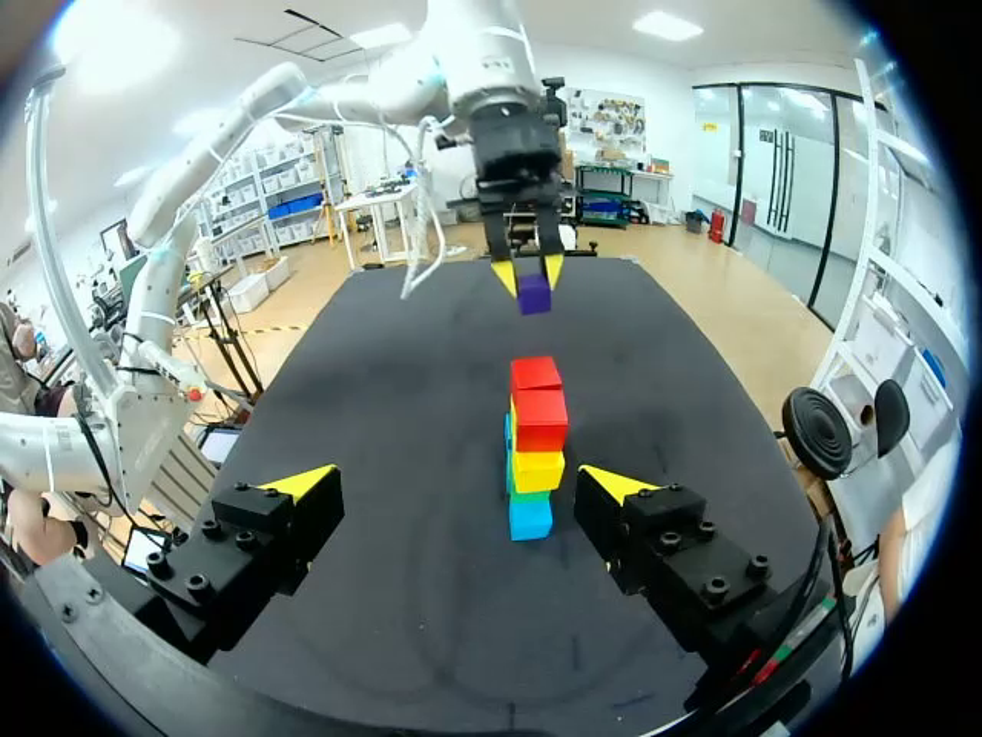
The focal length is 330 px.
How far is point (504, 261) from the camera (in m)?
0.30
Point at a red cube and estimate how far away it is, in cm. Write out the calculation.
Pixel: (540, 418)
Edge pixels: (540, 390), (540, 452)
Apparent size = 452 - 390 = 62 px
Real size ≈ 3.9 cm
Depth = focal length × real size / apparent size = 330 × 3.9 / 62 = 20.8 cm
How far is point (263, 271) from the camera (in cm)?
281.5
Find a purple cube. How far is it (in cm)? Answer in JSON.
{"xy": [533, 284], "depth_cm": 30.4}
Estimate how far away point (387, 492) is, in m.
0.28
